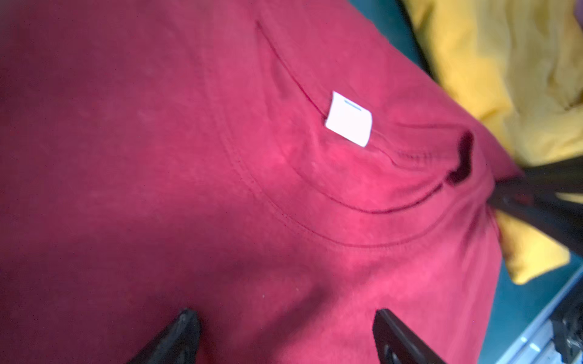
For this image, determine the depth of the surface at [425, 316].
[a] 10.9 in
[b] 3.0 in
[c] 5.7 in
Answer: c
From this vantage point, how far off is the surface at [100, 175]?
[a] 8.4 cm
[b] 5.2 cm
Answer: a
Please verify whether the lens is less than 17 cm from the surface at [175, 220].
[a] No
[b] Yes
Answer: b
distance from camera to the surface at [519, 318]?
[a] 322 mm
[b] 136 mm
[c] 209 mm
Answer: c
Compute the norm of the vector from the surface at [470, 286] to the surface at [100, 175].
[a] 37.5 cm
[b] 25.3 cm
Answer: b
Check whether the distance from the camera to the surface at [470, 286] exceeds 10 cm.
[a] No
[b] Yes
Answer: b
